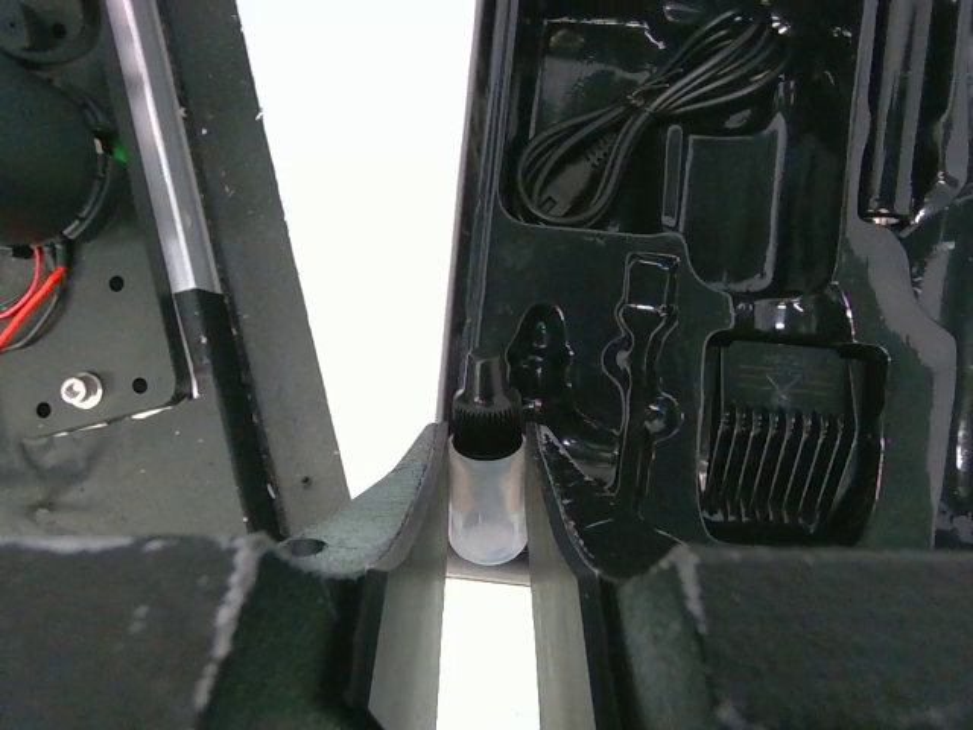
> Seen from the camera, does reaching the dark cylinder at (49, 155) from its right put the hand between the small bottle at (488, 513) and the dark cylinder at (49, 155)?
yes
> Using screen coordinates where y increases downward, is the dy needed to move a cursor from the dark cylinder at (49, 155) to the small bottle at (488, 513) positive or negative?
positive
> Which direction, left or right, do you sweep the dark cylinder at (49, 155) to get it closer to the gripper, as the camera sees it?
right
